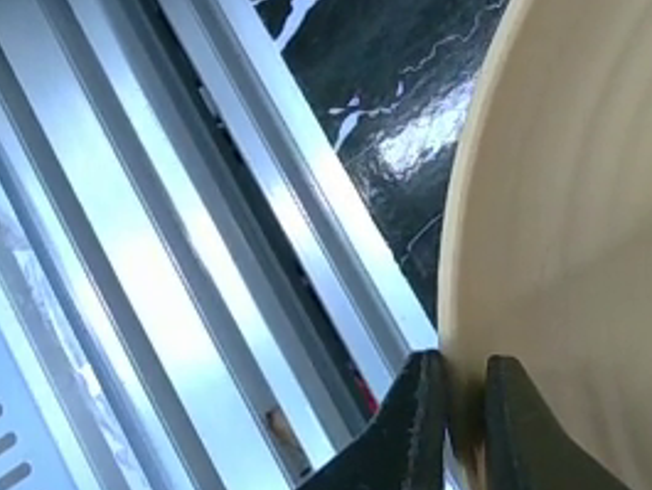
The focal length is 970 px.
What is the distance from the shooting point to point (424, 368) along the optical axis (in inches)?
5.21

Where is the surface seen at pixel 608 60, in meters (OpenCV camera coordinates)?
(0.044, -0.029, 0.147)

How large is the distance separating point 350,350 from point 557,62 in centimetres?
14.4

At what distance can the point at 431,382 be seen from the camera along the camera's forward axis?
126mm

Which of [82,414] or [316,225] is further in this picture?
[82,414]

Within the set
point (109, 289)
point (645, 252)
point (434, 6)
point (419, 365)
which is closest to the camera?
point (419, 365)

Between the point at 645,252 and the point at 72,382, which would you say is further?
the point at 72,382

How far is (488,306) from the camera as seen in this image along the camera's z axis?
0.485 feet

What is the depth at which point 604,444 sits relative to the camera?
159mm

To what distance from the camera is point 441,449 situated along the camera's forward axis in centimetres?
10.9

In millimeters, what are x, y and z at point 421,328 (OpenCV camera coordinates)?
(26, 23, 261)

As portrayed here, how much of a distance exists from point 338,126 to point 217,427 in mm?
95

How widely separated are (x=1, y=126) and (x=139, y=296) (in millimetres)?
75

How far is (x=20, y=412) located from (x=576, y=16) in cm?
24.5

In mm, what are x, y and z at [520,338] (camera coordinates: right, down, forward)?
(31, 15, 152)

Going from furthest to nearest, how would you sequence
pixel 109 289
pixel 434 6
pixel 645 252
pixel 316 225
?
pixel 109 289 → pixel 316 225 → pixel 434 6 → pixel 645 252

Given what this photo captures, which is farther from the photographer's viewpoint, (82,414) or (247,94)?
(82,414)

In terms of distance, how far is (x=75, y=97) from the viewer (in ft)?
1.026

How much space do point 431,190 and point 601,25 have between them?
11.6cm

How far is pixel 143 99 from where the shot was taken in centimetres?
29.9

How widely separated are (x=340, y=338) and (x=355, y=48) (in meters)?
0.081

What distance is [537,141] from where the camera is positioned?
0.148 metres

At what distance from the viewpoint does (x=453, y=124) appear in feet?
0.833
